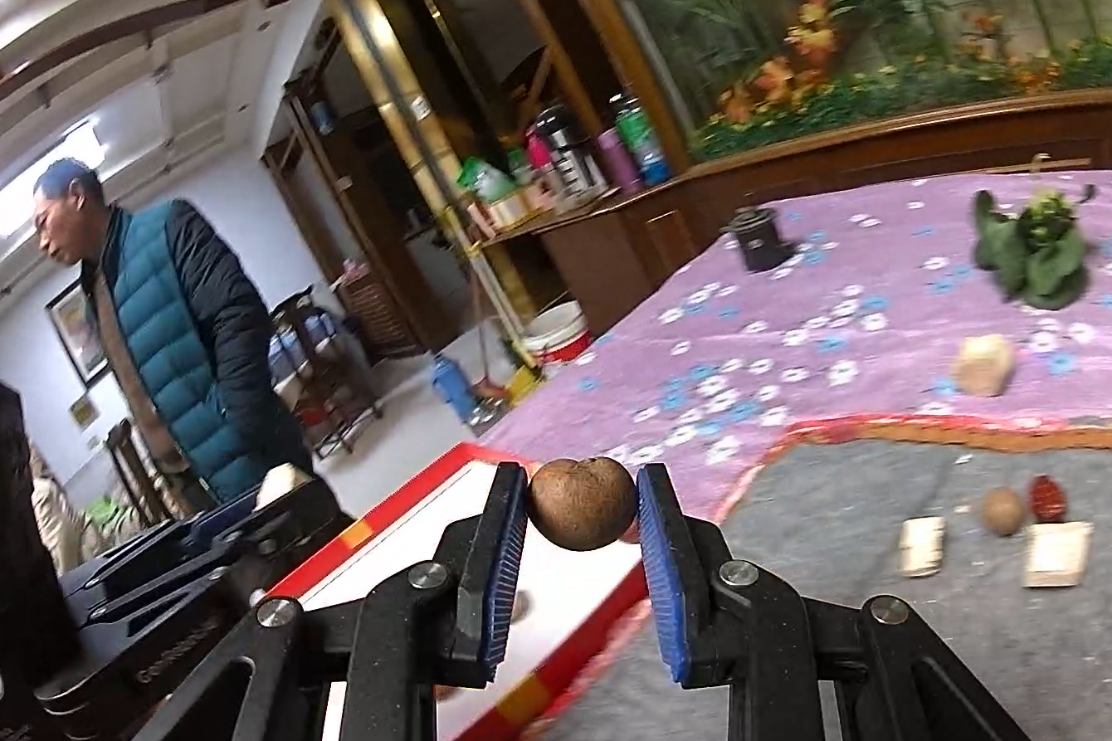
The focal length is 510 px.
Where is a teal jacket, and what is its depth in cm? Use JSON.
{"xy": [183, 348], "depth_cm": 71.4}
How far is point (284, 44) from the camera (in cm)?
284.8
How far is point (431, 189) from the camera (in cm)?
243.8
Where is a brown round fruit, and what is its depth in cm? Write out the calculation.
Position in the image: (583, 502)
Edges: (580, 459), (584, 551)
Size in pixels = sqrt((584 - 580)**2 + (551 - 459)**2) = 92 px
True size ~ 2.1 cm
Depth = focal length * true size / size in pixels = 510 * 2.1 / 92 = 11.6 cm
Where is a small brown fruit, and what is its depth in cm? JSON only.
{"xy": [1002, 510], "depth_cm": 16.5}
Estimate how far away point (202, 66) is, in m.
2.601
